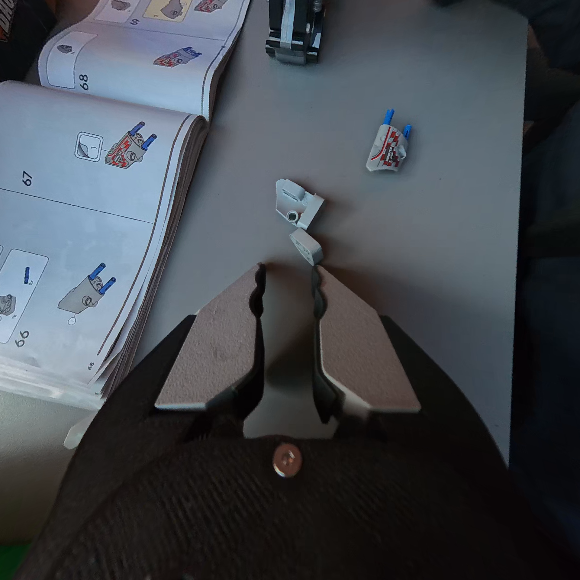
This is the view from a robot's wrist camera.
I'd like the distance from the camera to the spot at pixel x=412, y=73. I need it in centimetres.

19.4 cm

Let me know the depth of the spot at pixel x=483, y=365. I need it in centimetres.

14.2 cm

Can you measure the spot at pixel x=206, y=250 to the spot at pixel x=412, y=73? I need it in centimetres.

21.4 cm

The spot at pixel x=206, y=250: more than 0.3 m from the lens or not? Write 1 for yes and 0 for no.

0

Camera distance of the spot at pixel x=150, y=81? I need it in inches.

6.8 in

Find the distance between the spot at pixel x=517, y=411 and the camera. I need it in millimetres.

148 mm

